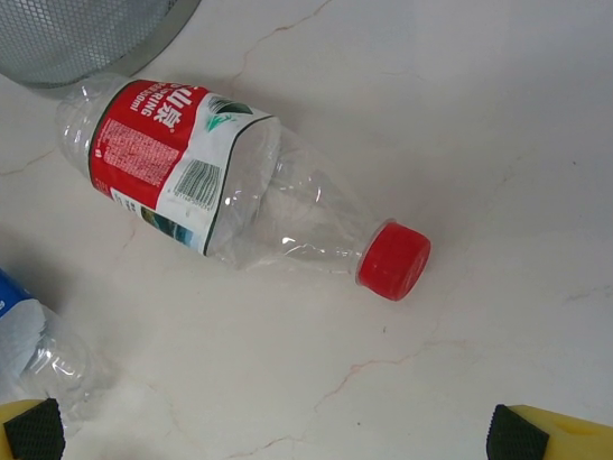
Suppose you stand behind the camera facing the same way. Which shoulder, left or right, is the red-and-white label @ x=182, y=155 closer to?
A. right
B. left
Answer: B
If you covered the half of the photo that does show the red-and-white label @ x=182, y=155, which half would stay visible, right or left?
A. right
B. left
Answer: A
